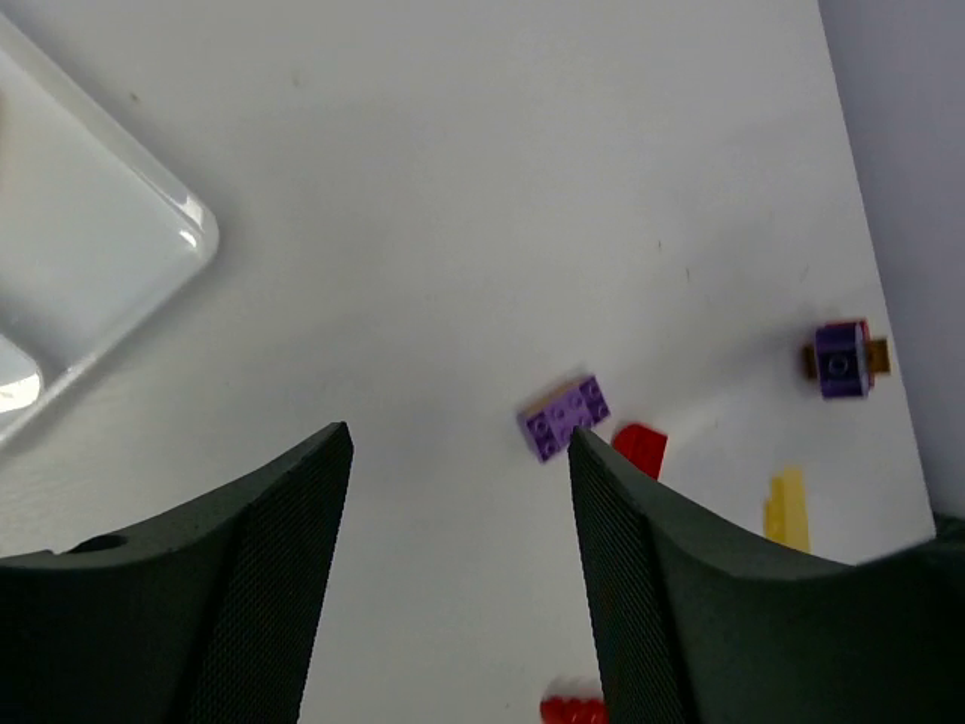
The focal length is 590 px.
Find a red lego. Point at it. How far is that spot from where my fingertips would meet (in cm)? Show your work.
Where the fingertips would meet: at (456, 436), depth ≈ 14.9 cm
Red lego: at (638, 444), depth ≈ 40.4 cm
Ahead = object depth - fingertip depth = 40.4 - 14.9 = 25.5 cm
Right of the fingertips ≈ 11.4 cm
Down from the fingertips ≈ 3.6 cm
Distance = sqrt(ahead^2 + right^2 + down^2) = sqrt(25.5^2 + 11.4^2 + 3.6^2) = 28.2 cm
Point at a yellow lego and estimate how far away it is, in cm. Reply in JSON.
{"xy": [786, 512], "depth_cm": 50.6}
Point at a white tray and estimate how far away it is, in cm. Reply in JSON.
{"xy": [106, 233], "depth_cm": 27.5}
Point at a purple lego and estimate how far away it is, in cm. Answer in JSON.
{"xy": [578, 406], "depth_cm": 38.0}
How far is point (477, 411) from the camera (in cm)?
36.8
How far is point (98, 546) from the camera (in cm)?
7.5
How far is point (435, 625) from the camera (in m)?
0.351
